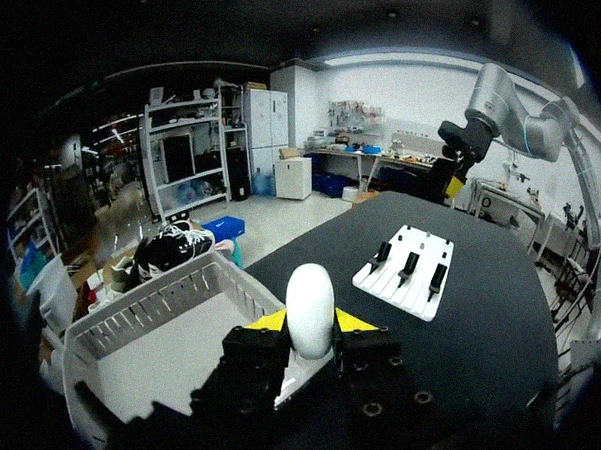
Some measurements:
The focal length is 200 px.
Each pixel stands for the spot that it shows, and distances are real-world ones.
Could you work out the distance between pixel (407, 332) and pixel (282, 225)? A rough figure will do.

About 7 ft.

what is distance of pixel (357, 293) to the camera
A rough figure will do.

About 1 ft.

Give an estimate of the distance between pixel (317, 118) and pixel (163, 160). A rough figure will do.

About 10 ft.

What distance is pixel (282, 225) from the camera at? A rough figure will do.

About 7 ft.

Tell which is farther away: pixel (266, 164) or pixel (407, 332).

Pixel (266, 164).

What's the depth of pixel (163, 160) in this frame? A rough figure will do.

About 7 ft.

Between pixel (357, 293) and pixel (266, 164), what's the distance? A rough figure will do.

About 11 ft.

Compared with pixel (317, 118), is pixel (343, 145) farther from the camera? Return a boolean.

False

